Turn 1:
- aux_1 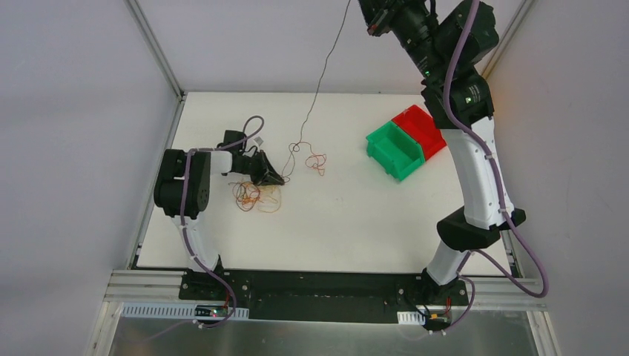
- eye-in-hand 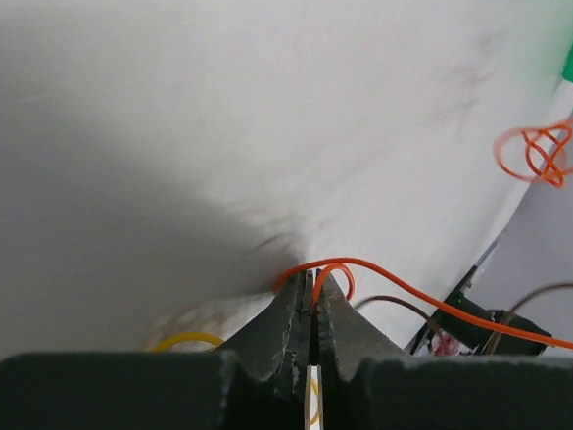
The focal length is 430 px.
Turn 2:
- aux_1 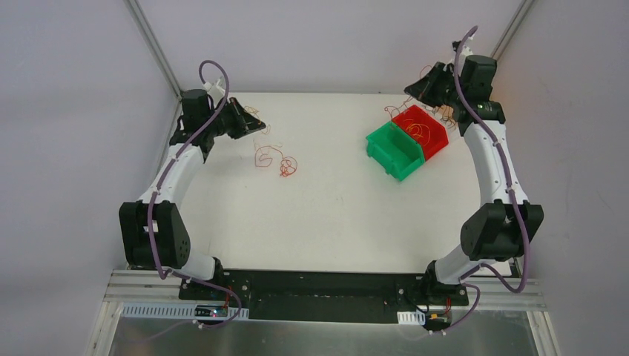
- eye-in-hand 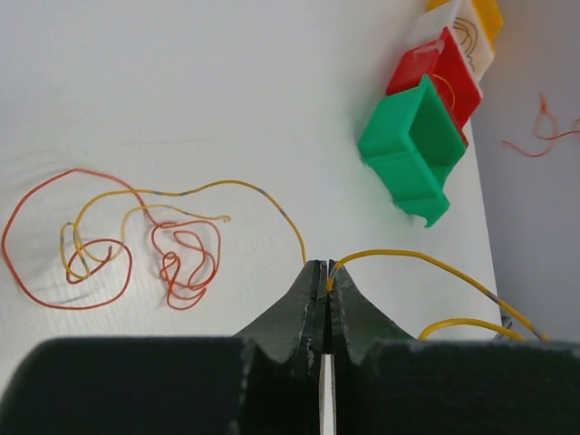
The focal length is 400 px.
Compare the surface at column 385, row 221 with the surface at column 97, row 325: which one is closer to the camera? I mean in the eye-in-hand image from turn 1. surface at column 97, row 325
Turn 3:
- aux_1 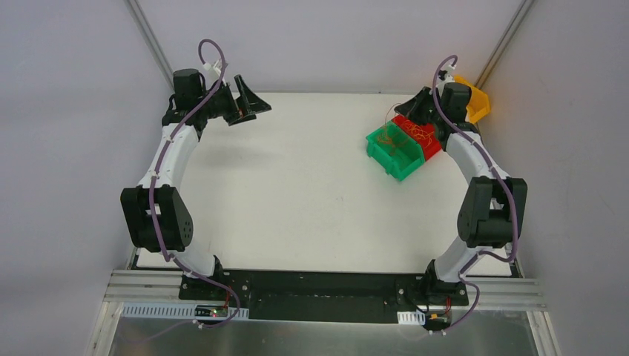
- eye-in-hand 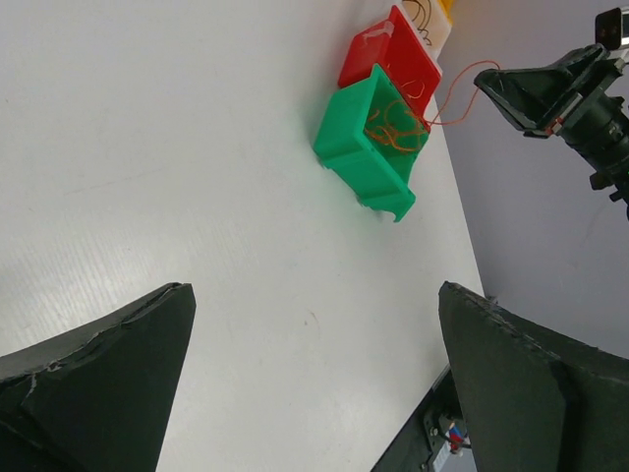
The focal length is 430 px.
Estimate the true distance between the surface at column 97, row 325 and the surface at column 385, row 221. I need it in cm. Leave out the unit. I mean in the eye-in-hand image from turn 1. 13.6
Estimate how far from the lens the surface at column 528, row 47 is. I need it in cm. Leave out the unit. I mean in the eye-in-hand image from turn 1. 23.3
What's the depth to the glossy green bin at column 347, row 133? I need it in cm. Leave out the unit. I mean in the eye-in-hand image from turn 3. 49.5
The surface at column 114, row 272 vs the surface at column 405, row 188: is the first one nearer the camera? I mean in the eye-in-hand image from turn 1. yes
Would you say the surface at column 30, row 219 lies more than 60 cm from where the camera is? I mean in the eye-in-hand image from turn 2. no
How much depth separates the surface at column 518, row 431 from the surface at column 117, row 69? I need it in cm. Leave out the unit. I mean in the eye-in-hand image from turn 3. 27.8
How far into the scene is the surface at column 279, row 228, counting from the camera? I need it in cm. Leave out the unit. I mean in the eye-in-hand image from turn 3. 48.3
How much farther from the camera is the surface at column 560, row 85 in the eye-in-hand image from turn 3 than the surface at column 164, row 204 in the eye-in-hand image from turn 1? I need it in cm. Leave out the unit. 35.6
